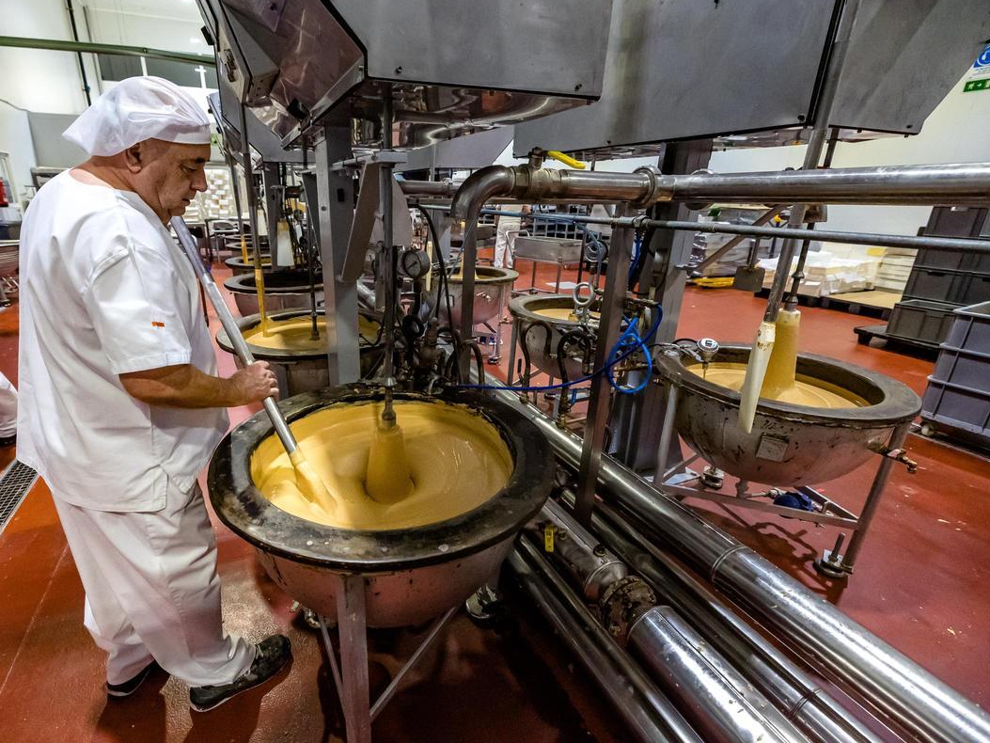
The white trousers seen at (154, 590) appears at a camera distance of 1.63 m.
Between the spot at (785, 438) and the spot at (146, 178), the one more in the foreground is the spot at (146, 178).
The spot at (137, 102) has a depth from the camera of 1.40 m.
